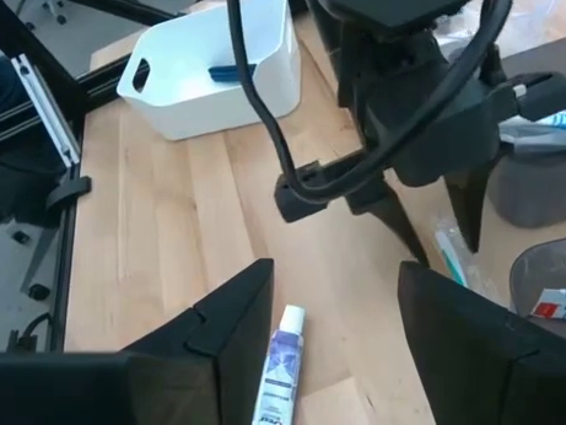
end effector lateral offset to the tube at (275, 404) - Left by 31 mm.
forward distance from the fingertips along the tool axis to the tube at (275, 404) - 111 mm.
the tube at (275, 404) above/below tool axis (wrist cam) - Down by 166 mm.
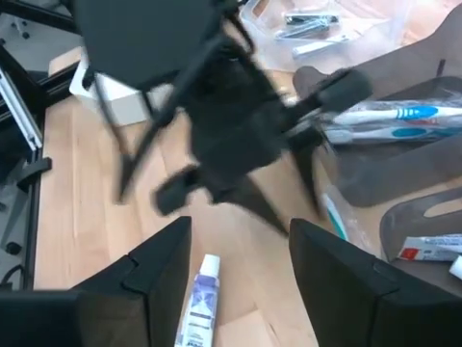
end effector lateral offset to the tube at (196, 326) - Left by 28 mm.
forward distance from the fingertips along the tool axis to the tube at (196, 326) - 114 mm.
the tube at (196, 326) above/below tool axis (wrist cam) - Down by 164 mm.
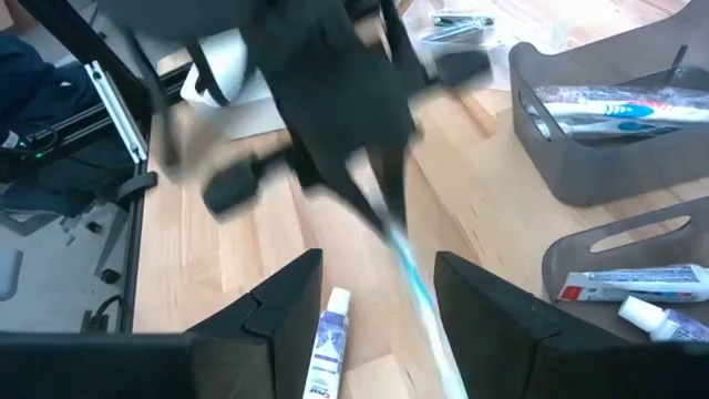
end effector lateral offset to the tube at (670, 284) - Right by 191 mm.
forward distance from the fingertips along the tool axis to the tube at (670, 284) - 97 mm.
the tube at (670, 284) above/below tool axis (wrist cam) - Down by 72 mm.
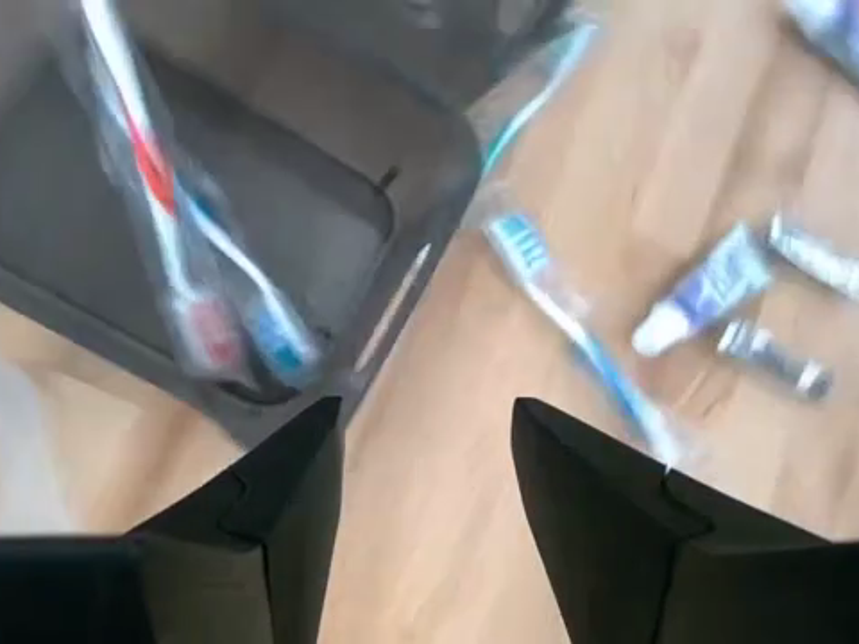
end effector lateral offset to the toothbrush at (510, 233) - Right by 53 mm.
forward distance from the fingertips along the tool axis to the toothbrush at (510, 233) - 184 mm.
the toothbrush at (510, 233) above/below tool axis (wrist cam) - Up by 2 mm.
